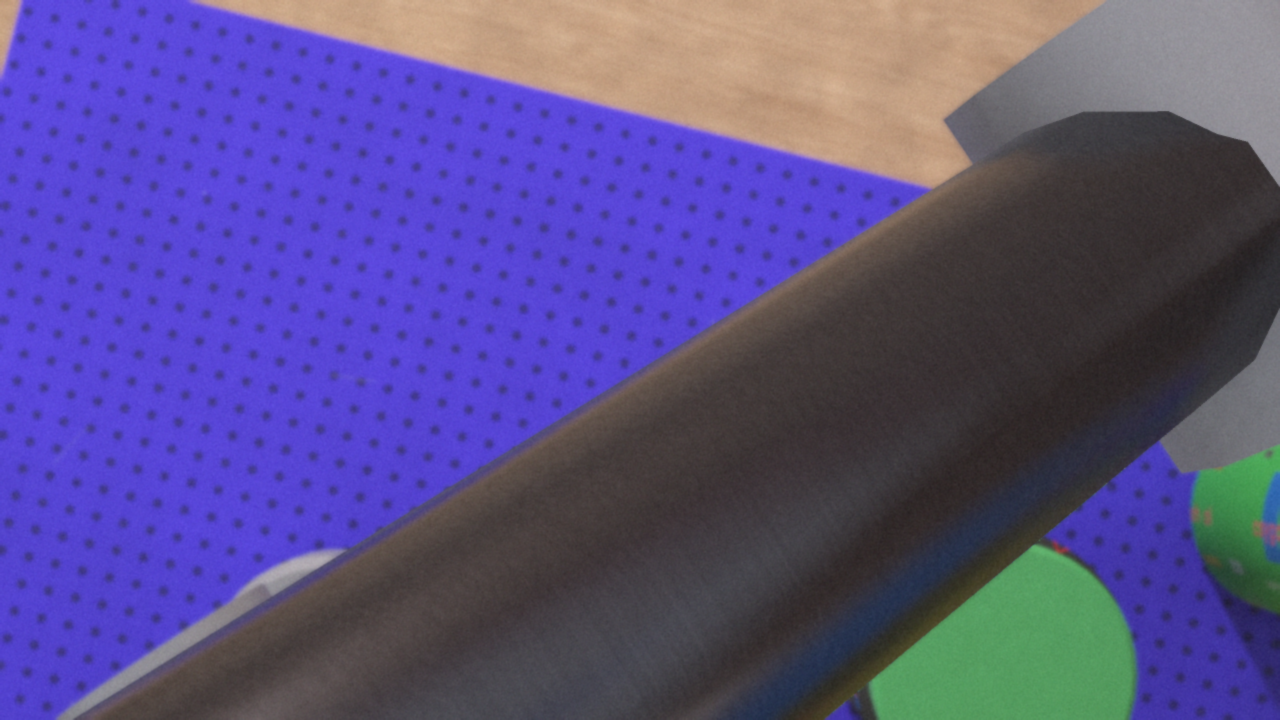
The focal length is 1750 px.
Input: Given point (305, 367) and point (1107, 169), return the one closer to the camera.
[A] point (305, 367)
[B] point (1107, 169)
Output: B
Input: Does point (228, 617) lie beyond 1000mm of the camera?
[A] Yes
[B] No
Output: B
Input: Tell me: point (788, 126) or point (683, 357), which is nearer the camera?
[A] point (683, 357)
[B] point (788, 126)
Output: A
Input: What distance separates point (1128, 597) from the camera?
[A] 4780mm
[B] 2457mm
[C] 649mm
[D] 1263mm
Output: C
